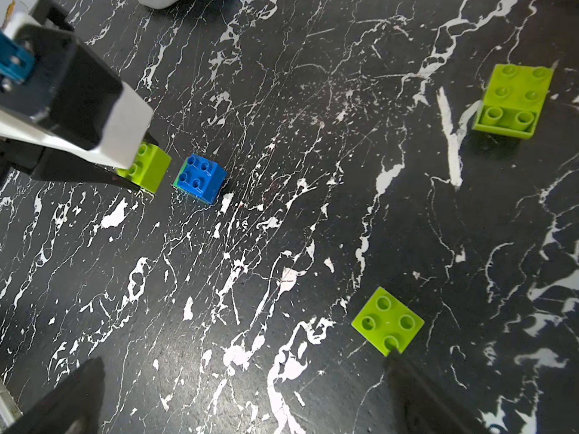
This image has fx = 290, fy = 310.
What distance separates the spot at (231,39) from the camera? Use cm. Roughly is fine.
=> About 34 cm
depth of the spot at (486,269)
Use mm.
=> About 215 mm
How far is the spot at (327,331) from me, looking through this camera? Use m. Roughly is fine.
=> About 0.23 m
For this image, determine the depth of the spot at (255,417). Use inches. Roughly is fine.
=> About 9 in
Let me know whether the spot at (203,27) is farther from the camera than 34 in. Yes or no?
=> No
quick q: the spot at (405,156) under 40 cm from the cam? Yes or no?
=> Yes
